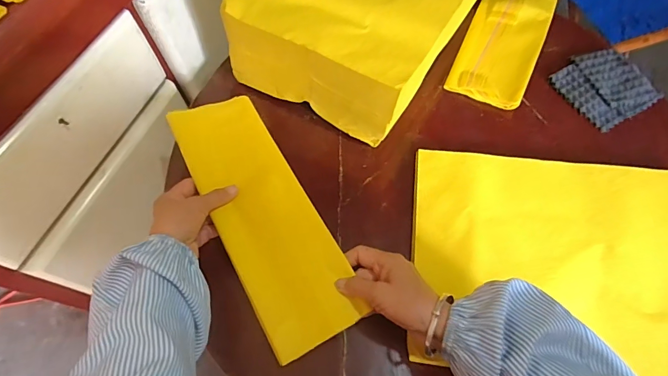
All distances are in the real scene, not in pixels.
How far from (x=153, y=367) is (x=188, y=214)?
17.0 centimetres

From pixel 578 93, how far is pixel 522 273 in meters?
0.307

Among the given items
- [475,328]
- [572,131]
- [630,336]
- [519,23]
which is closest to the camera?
[475,328]

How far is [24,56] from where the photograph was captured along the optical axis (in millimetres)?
409

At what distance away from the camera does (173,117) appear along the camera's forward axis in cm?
54.2

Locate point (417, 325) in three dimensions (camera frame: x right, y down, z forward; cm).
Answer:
(7.9, 13.1, 37.5)

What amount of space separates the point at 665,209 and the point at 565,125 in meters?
0.168

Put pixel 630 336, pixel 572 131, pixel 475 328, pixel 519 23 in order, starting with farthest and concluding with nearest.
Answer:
pixel 519 23, pixel 572 131, pixel 630 336, pixel 475 328

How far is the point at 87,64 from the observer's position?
0.488 meters

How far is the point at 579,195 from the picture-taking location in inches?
20.20

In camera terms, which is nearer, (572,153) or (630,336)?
(630,336)

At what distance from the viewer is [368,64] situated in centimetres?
47.0

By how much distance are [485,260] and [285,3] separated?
1.354ft

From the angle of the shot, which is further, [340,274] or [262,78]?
[262,78]

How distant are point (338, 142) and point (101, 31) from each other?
33.3 centimetres

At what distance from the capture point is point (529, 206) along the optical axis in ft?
1.685

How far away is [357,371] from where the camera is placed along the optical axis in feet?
1.440

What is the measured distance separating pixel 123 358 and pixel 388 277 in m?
0.246

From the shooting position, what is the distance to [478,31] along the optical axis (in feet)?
2.160

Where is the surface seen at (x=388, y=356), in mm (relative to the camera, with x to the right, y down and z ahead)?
(62, 190, 446)

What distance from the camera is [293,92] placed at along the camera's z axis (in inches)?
23.03

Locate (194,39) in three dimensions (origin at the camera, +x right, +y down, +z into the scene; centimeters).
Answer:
(-22.7, -24.3, 64.7)

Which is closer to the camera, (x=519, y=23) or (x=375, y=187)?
(x=375, y=187)
